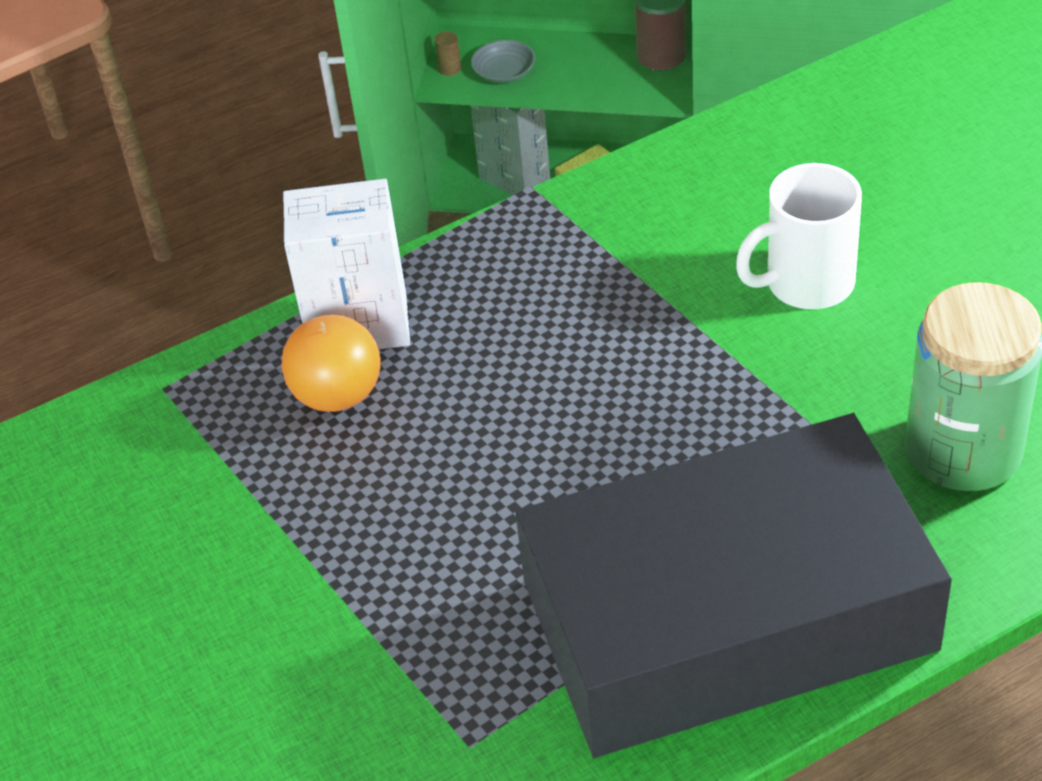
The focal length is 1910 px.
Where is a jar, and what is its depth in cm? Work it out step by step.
Position in the image: (972, 386)
Opposite edges: (963, 489), (985, 284)
Apparent span = √((985 − 963)² + (489 − 284)²) = 206 px
True span ≈ 15.7 cm
Depth = focal length × true span ÷ apparent span = 1910 × 15.7 ÷ 206 = 145.6 cm
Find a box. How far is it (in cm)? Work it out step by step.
Position in the image: (730, 582)
Opposite edges: (545, 637), (917, 521)
Apparent span = √((917 − 545)² + (637 − 521)²) = 390 px
True span ≈ 26.9 cm
Depth = focal length × true span ÷ apparent span = 1910 × 26.9 ÷ 390 = 131.7 cm
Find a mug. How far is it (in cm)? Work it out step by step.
Position in the image: (805, 247)
Opposite edges: (781, 300), (841, 169)
Apparent span = √((841 − 781)² + (300 − 169)²) = 144 px
True span ≈ 11.7 cm
Depth = focal length × true span ÷ apparent span = 1910 × 11.7 ÷ 144 = 155.2 cm
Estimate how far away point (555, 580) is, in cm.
130.3
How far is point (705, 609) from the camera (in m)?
1.277
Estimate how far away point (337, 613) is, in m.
1.403
